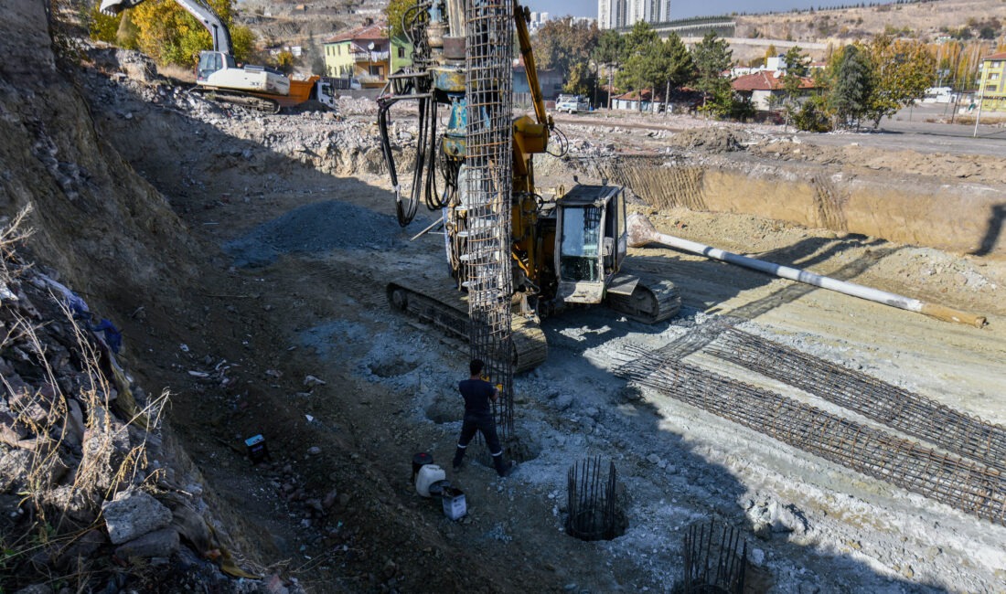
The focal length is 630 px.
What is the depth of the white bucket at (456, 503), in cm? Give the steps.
Edge pixels: (453, 486), (453, 520)
Real size ≈ 34.4 cm
Size in the image = 520 − 486 = 34 px
Depth = focal length × real size / size in the image = 630 × 34.4 / 34 = 637.4 cm
